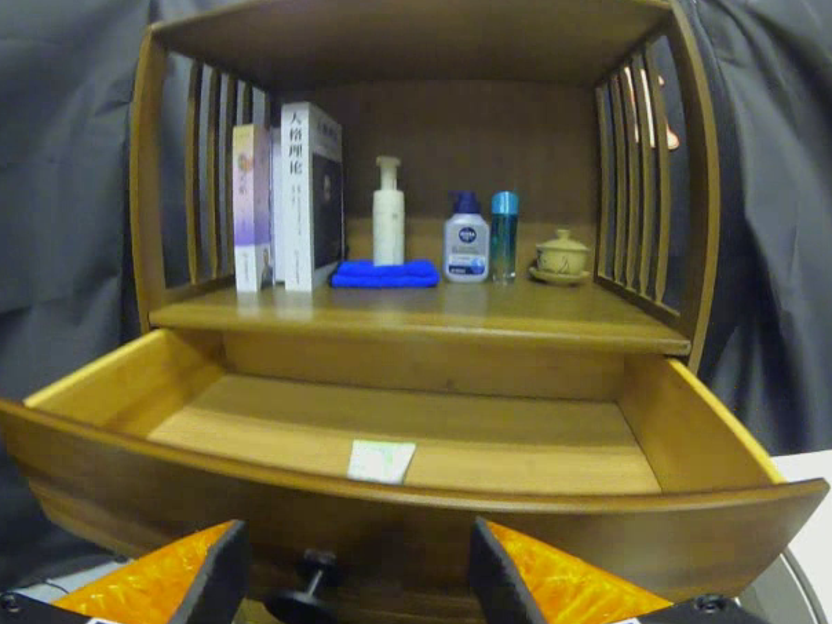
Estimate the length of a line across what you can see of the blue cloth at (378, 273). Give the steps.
Physical span ≈ 13.3 cm
Edge pixels: (332, 273), (437, 273)
Apparent span = 437 - 332 = 105 px
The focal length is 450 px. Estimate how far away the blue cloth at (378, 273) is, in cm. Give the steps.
Depth = focal length × physical span / apparent span = 450 × 13.3 / 105 = 57.0 cm
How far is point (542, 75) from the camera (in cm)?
52.1
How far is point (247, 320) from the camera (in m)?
0.415
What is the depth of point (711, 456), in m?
0.238
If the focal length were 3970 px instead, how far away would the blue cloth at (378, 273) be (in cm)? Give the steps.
Depth = focal length × physical span / apparent span = 3970 × 13.3 / 105 = 502.9 cm
